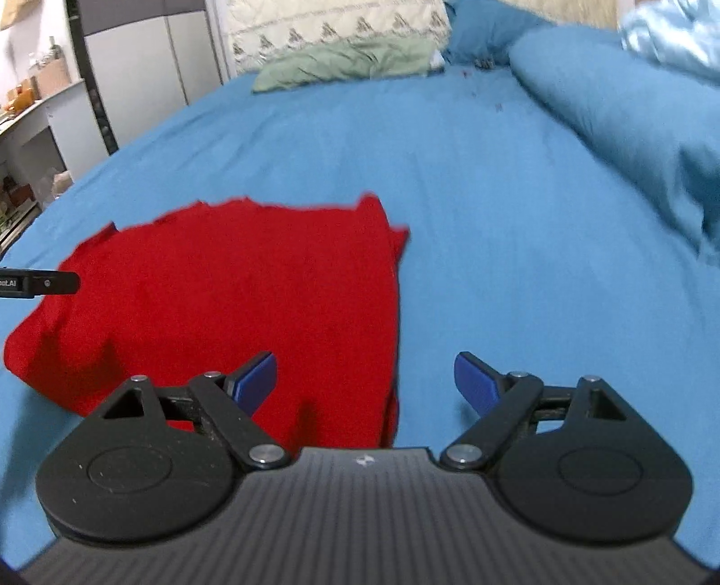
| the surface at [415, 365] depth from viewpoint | 20.0 centimetres |
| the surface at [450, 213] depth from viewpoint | 32.0 centimetres |
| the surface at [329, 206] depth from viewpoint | 34.6 centimetres |
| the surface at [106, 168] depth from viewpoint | 63.7 centimetres |
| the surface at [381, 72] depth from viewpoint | 89.6 centimetres |
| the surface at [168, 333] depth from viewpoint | 23.1 centimetres |
